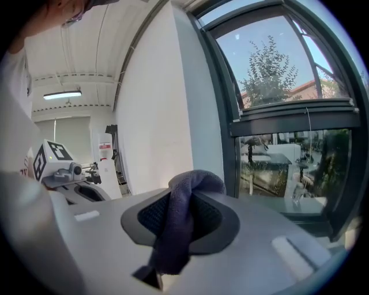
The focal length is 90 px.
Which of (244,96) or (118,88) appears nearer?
(244,96)

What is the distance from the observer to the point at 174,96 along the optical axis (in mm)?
284

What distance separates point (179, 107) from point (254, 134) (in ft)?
1.184

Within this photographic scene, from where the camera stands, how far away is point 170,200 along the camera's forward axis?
85mm

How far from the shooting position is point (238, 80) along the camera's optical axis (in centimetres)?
38.1

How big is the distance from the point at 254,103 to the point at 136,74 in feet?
3.304

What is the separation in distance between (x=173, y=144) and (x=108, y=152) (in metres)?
1.598

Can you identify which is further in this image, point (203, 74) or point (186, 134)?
point (203, 74)

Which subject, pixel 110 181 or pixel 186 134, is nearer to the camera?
pixel 186 134

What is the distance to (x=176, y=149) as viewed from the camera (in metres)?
0.302

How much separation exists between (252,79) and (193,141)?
50.2cm

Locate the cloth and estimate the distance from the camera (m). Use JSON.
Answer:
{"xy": [185, 201], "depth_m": 0.084}

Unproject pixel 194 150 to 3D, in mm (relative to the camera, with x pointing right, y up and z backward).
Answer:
(33, -13, -257)

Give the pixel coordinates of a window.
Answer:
(288, 115)

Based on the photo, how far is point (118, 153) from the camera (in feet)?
7.600

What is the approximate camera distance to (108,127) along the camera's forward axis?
7.111ft

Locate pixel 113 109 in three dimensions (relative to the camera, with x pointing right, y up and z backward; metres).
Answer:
(-3.040, 1.567, -3.042)

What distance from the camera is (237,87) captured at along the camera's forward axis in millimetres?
385

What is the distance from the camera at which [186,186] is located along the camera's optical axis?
0.089 metres
